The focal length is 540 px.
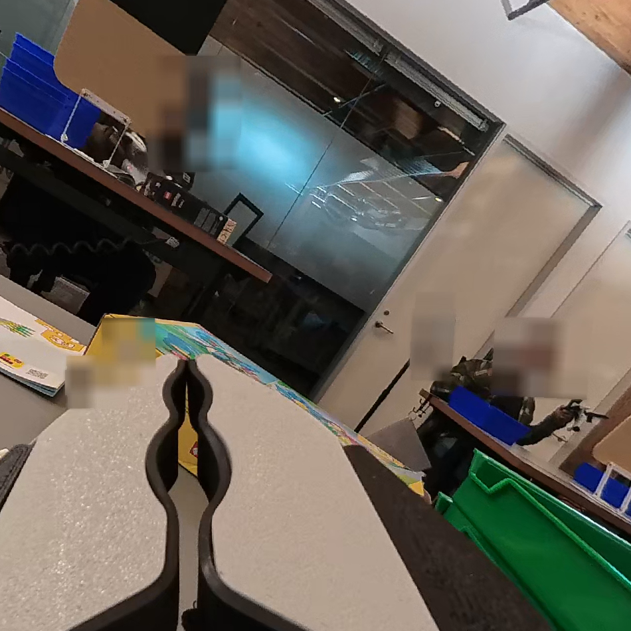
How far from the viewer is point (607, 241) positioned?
459.3cm

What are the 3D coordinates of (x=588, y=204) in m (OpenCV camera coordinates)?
(1.825, -0.710, 4.538)

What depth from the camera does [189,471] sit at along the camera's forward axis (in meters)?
0.356

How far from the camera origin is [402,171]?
13.576ft

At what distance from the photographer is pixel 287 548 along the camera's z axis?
72mm

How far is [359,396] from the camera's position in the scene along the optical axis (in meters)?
4.401

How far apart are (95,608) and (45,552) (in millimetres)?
12

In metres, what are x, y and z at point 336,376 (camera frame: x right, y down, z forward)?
(0.107, 0.502, 4.212)

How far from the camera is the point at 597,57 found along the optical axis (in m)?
4.245

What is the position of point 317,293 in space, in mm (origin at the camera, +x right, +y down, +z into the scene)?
(-46, -126, 4167)

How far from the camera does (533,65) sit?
4148 millimetres

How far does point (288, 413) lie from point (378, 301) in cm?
418.5

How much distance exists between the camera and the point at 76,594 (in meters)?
0.058

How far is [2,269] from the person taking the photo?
222.3 centimetres
